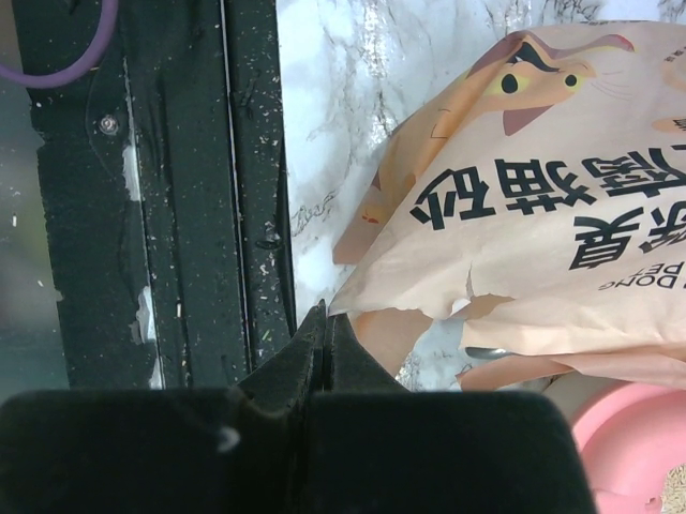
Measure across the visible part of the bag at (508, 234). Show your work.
True size ≈ 18.0 cm
Edges: (508, 35), (508, 382)
Apparent size = 382 - 35 = 347 px
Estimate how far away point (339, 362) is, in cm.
9.3
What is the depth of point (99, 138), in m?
0.271
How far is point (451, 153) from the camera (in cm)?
15.4
